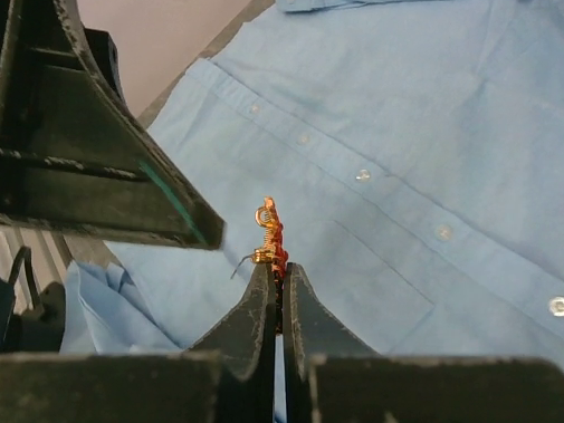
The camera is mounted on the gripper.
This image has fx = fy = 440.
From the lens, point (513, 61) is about 353 millimeters away.
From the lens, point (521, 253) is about 275 millimeters away.
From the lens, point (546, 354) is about 241 millimeters away.
